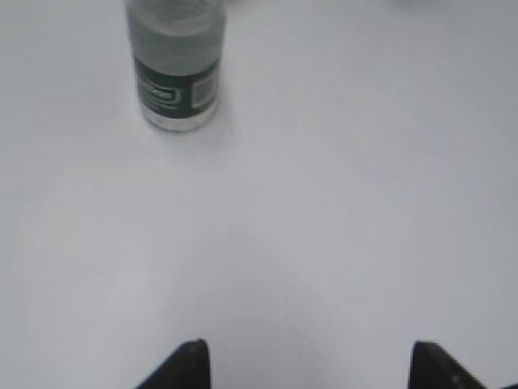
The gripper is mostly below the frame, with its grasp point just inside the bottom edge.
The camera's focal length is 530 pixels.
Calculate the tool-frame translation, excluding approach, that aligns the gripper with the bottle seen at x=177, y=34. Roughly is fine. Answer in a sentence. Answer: That's 3 inches left and 3 inches up.
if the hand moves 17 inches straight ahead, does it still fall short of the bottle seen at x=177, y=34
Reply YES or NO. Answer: NO
